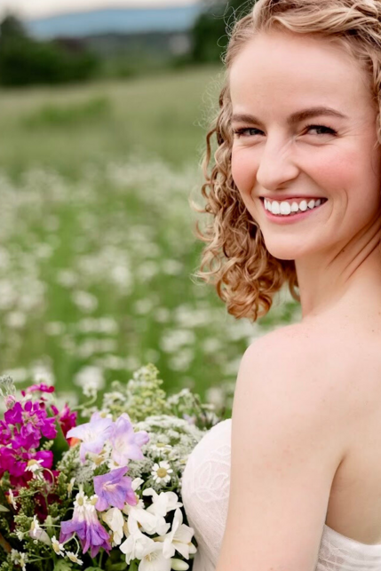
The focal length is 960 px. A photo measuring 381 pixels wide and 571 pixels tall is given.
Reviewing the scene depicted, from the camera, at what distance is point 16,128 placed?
17.9 m

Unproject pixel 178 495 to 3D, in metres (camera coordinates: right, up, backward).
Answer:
(-0.02, -0.35, -1.61)

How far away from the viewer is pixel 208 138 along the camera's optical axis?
204 centimetres

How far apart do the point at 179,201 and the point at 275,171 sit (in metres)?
7.83

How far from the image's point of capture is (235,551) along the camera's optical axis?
127cm

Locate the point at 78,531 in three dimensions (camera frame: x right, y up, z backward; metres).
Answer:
(-0.17, -0.37, -1.45)

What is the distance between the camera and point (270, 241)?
152cm

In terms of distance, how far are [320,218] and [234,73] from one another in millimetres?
265

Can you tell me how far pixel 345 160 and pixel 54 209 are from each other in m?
8.88

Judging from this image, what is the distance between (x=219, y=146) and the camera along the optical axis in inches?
76.3

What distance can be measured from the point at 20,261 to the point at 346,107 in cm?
607

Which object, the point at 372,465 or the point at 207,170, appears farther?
the point at 207,170

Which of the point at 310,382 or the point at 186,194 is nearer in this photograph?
the point at 310,382

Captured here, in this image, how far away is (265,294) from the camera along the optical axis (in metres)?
2.02

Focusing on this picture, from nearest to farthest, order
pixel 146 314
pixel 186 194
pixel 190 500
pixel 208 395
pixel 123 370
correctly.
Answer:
pixel 190 500 < pixel 208 395 < pixel 123 370 < pixel 146 314 < pixel 186 194

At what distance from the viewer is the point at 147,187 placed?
34.8 ft

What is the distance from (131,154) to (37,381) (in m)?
12.7

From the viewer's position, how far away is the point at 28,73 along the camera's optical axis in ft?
115

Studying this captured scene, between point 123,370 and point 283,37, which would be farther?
point 123,370

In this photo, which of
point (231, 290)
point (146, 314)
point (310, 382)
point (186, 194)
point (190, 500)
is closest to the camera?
point (310, 382)

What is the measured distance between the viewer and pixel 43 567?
1.54 metres

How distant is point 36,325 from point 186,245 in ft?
6.53

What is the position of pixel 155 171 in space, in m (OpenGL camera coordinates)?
(-0.41, 1.37, -11.72)
